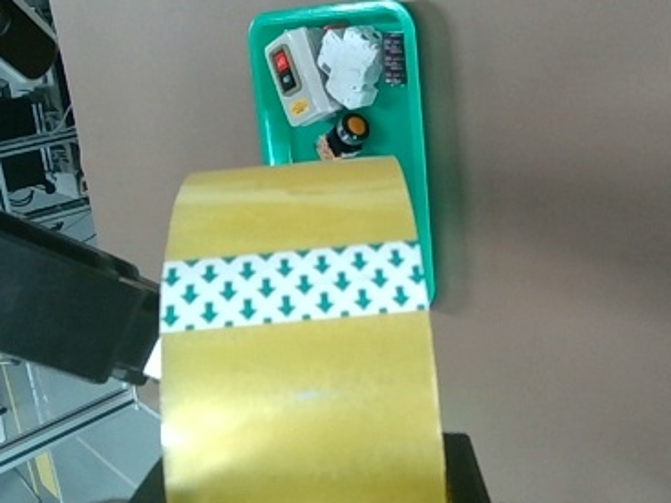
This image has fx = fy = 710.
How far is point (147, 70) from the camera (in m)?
1.100
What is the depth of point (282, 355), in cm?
13.0
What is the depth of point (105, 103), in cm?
122.5
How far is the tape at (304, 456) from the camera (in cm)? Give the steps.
True size ~ 5.0 cm
Edge pixels: (163, 413), (436, 387)
Size in the image = sqrt((436 - 163)**2 + (413 - 387)**2) = 274 px
Distance from the camera = focal length * true size / size in the image = 710 * 5.0 / 274 = 13.0 cm
